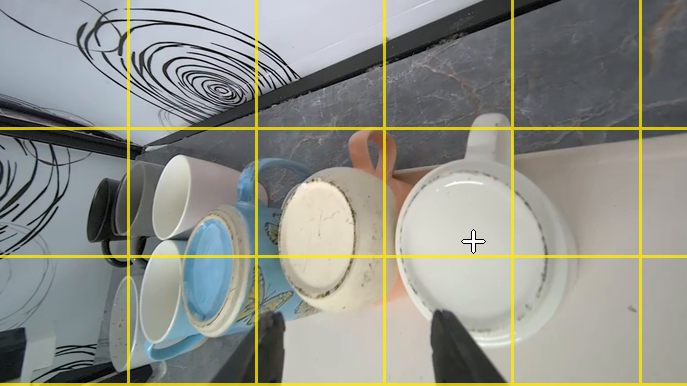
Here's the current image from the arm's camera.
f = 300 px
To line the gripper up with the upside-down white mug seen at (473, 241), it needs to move 5.6 cm to the right.
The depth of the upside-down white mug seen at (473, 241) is 14.3 cm.
